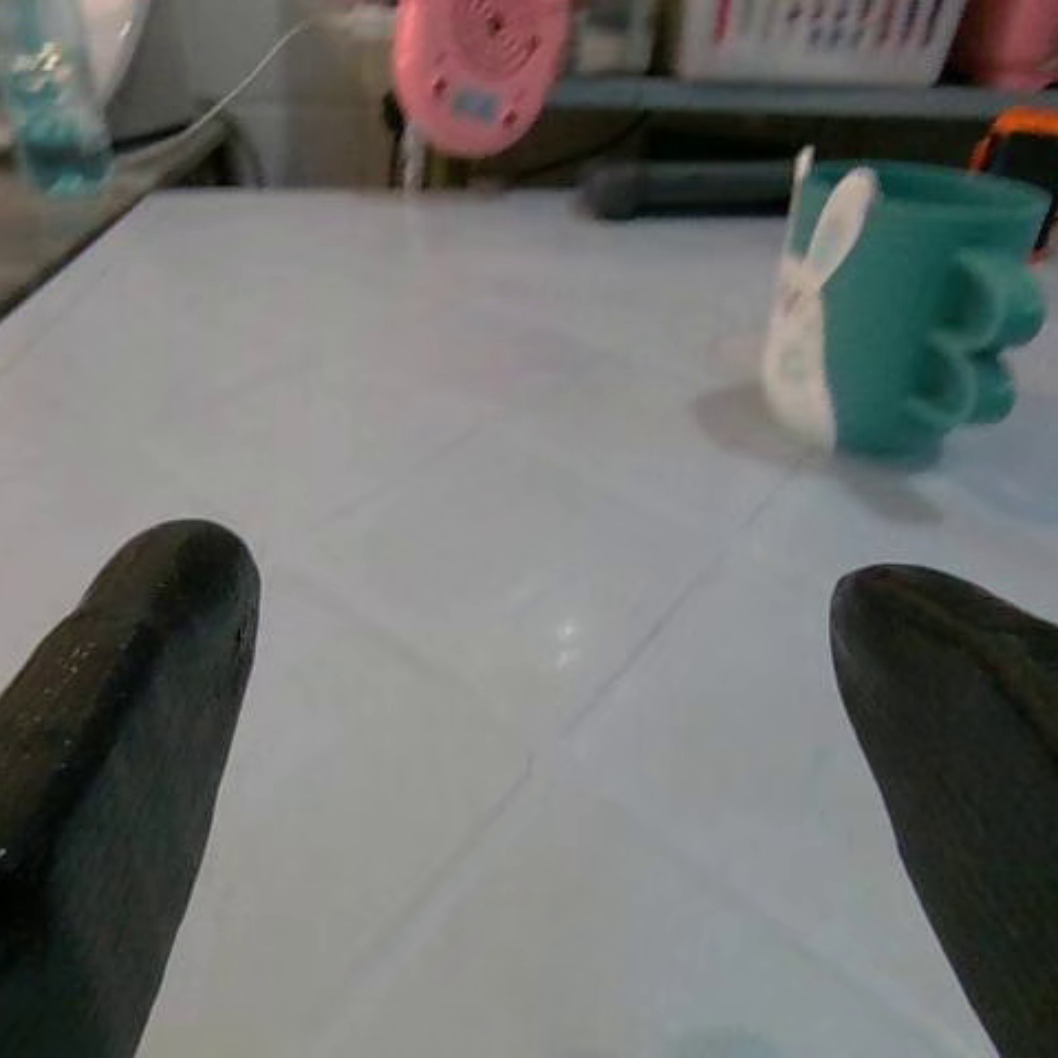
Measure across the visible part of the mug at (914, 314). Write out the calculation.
Physical size ≈ 8.3 cm
Edges: (777, 290), (1034, 335)
Size in the image = √((1034 − 777)² + (335 − 290)²) = 261 px
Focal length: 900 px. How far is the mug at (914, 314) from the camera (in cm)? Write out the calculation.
Depth = focal length × physical size ÷ size in the image = 900 × 8.3 ÷ 261 = 28.6 cm
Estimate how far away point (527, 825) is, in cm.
19.0
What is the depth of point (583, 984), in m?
0.161
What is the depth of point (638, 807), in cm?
19.4
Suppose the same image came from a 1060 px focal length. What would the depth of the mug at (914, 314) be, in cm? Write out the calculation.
Depth = focal length × physical size ÷ size in the image = 1060 × 8.3 ÷ 261 = 33.7 cm
